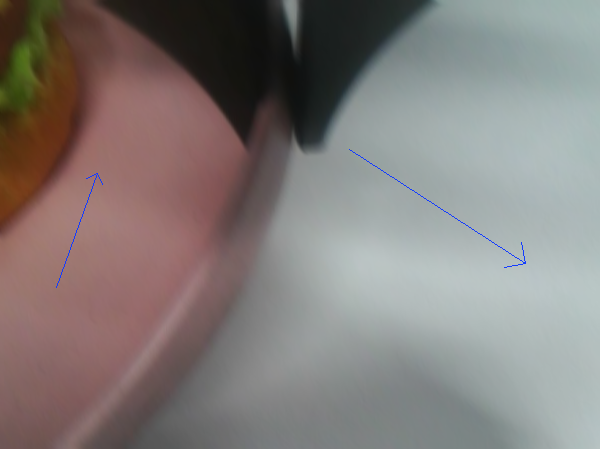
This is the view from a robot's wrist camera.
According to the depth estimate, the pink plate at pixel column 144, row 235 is 14.0 cm from the camera.
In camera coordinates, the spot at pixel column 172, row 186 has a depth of 14.3 cm.
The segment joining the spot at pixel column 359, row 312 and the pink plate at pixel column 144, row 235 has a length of 11.7 cm.
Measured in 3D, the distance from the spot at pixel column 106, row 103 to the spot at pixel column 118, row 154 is 1.7 cm.
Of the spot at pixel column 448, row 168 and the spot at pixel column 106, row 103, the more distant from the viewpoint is the spot at pixel column 448, row 168.
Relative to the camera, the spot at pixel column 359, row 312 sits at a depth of 23.5 cm.
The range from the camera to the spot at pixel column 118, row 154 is 15.4 cm.
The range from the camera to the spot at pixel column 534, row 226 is 22.7 cm.
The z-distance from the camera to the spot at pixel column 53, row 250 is 14.9 cm.
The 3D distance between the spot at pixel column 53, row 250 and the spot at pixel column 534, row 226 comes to 16.7 cm.
